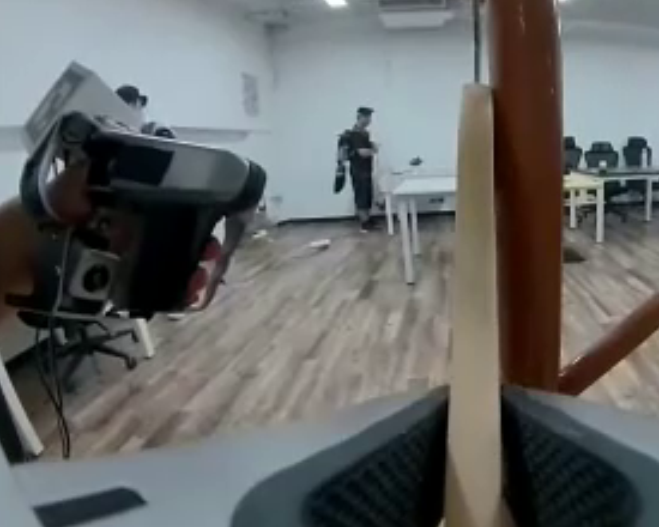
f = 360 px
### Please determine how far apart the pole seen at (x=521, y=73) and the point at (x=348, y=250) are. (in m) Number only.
3.9

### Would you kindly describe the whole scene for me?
This is a bright room with white walls, a plank-patterned floor, white tables and dark office chairs. A person in dark clothes stands near the far wall, and a hand-held device is raised on the left. In the foreground, a pale flat strip and a reddish-brown pole stand upright near the gripper.

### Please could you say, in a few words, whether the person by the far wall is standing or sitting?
Standing up

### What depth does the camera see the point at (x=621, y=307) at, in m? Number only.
1.7

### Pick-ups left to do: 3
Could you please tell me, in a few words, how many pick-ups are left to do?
3 pick-ups

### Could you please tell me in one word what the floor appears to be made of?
Wood

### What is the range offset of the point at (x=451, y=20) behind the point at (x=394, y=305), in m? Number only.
1.5

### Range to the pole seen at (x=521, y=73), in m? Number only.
0.1

